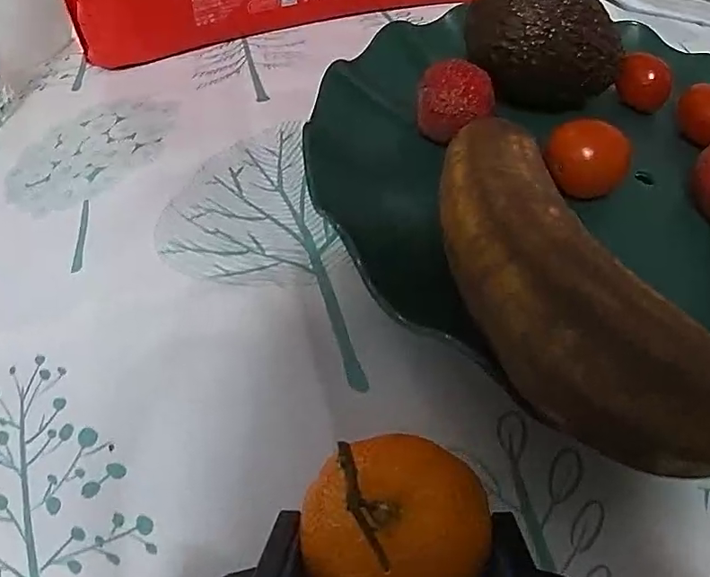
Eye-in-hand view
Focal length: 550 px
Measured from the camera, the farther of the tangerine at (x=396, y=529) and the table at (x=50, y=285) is the table.
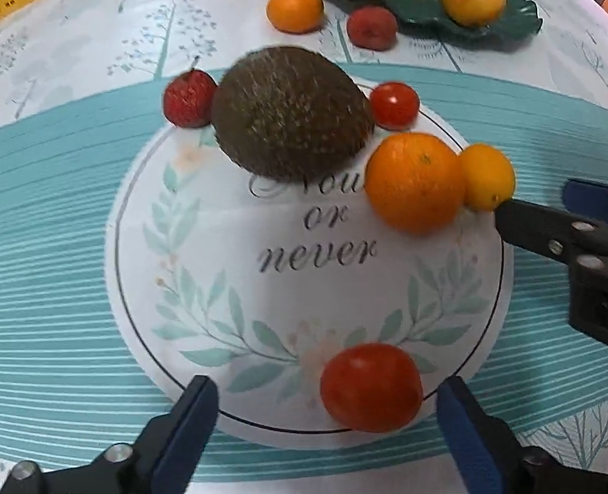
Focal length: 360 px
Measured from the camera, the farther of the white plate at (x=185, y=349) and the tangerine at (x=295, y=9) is the tangerine.
